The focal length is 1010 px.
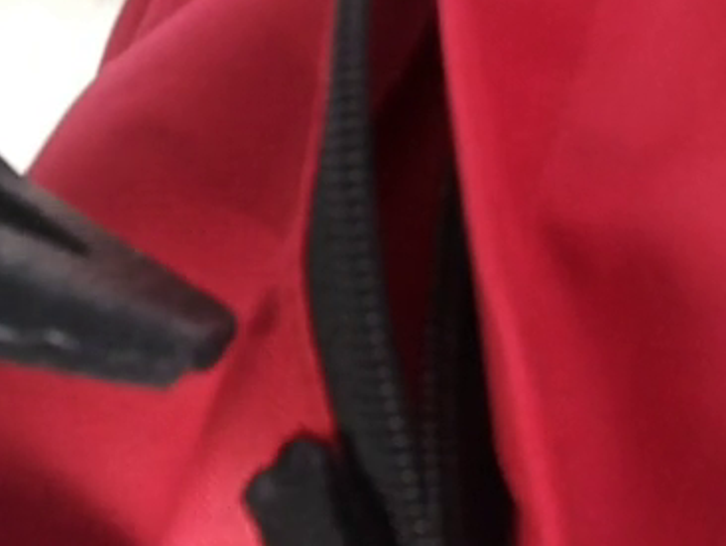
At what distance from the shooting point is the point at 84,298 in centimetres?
8.6

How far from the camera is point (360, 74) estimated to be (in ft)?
0.309

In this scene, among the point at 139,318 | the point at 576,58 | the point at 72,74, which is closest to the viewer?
the point at 139,318

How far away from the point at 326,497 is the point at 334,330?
0.016 meters

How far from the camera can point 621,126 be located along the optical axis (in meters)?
0.115

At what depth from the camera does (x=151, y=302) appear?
0.297 ft

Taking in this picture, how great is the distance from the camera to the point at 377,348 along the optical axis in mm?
93

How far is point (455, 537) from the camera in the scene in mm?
89

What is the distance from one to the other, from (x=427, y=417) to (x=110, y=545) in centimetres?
5.3

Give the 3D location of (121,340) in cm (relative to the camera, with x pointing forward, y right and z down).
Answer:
(8.7, -2.1, 0.6)

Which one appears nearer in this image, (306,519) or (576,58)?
(306,519)

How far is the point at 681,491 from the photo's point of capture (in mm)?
102

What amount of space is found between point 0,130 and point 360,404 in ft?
1.317

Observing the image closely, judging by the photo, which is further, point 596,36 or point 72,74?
point 72,74

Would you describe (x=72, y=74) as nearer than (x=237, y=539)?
No

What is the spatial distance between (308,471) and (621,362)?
1.45 inches

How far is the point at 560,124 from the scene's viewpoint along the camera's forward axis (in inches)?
4.51

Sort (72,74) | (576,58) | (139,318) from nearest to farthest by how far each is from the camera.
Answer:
(139,318) → (576,58) → (72,74)

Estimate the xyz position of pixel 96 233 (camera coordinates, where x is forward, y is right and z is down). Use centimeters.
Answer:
(10.3, -2.7, -0.4)

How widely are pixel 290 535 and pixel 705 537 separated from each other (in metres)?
0.044

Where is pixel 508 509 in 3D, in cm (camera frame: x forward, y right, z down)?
(9.4, 1.4, 2.2)

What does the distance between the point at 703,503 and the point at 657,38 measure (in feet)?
0.182

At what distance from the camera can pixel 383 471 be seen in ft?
0.300
